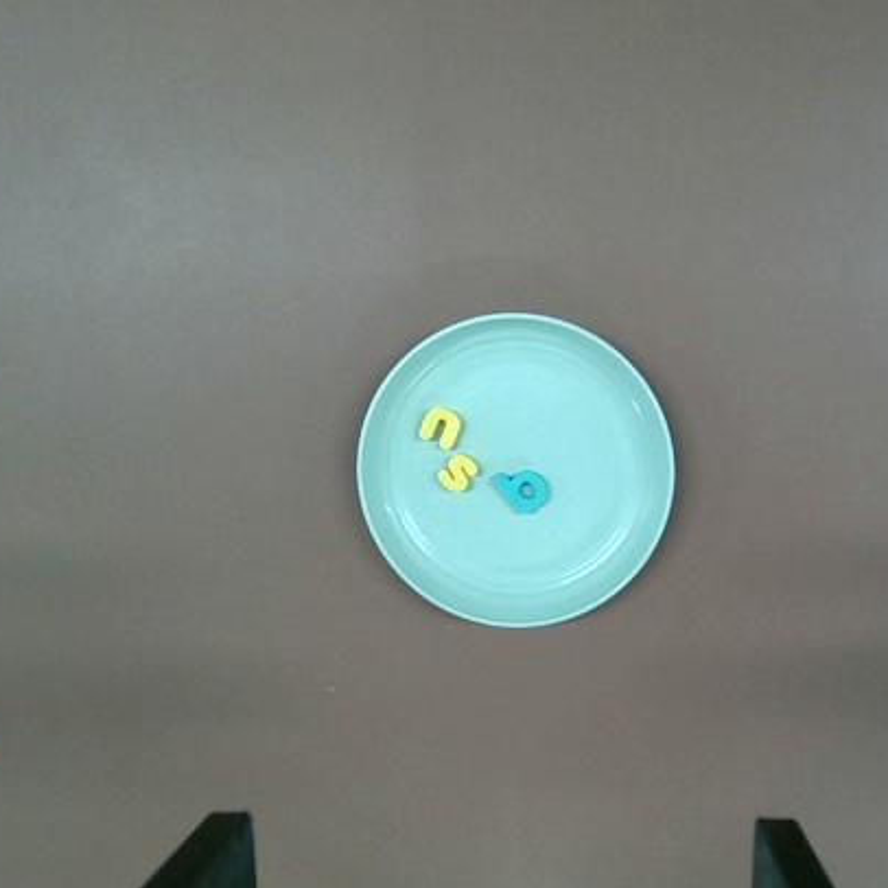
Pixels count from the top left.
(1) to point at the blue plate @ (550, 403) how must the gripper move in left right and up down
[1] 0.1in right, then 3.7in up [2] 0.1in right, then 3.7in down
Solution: [1] 0.1in right, then 3.7in up
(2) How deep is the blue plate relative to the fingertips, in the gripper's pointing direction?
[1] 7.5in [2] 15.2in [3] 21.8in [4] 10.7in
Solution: [2] 15.2in
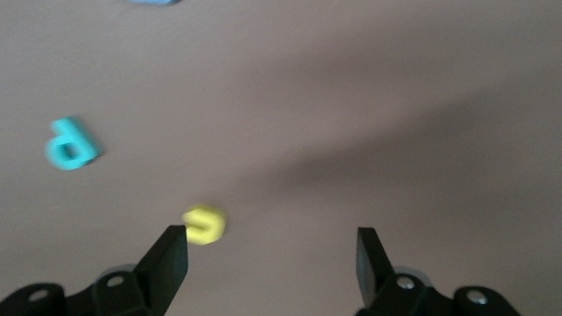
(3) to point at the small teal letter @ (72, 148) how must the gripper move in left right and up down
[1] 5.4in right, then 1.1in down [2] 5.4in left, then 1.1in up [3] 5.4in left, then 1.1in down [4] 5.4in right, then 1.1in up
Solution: [2] 5.4in left, then 1.1in up
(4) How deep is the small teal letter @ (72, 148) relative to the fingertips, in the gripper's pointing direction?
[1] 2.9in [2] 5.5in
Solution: [1] 2.9in
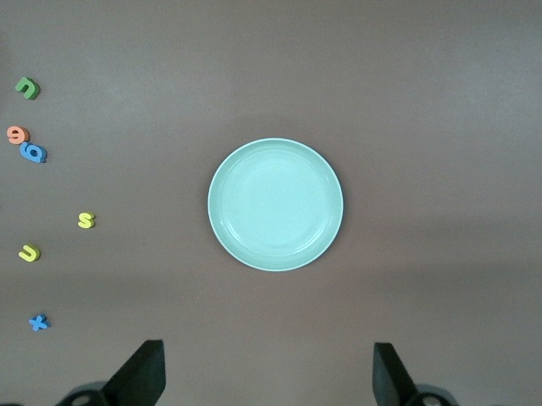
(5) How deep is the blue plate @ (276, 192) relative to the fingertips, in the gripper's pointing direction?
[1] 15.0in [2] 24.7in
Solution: [1] 15.0in
